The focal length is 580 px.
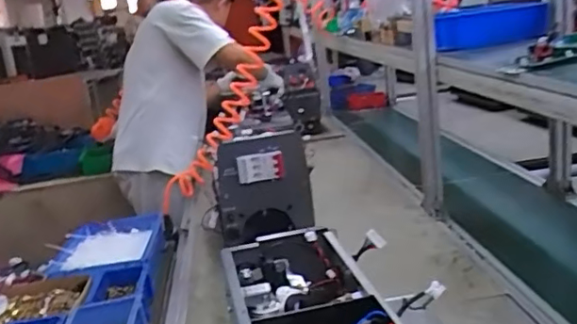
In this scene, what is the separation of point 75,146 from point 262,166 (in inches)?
54.71

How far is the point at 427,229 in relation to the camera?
53.43 inches

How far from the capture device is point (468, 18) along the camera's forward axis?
4.571ft

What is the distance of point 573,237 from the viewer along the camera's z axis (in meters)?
1.39

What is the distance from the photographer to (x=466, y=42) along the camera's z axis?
1471 mm

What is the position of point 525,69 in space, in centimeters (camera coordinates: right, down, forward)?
(41.7, -16.3, 101.6)

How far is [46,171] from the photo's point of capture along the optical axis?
2222 millimetres

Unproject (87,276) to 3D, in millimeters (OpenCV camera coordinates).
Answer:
(-401, 228, 1152)

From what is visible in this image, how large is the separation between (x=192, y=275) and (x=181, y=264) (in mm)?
80

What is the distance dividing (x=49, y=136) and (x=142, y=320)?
1.69 meters

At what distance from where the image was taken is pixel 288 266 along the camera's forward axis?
91.7cm

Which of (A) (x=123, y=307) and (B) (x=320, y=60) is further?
(B) (x=320, y=60)

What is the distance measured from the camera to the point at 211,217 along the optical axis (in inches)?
49.56

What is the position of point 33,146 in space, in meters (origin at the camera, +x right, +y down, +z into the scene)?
(-1.083, -0.066, 2.453)

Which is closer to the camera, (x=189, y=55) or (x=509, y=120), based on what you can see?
(x=189, y=55)

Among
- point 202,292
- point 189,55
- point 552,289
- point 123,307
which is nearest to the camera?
point 123,307

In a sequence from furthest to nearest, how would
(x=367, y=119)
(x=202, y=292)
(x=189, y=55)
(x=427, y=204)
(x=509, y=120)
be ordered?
(x=367, y=119)
(x=509, y=120)
(x=189, y=55)
(x=427, y=204)
(x=202, y=292)

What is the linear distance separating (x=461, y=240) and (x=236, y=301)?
0.69 m

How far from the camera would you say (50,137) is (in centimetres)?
245.0

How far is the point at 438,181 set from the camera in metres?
1.46

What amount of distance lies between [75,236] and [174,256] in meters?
0.23

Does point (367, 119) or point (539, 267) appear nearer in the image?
point (539, 267)

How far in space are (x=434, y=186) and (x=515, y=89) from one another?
19.58 inches
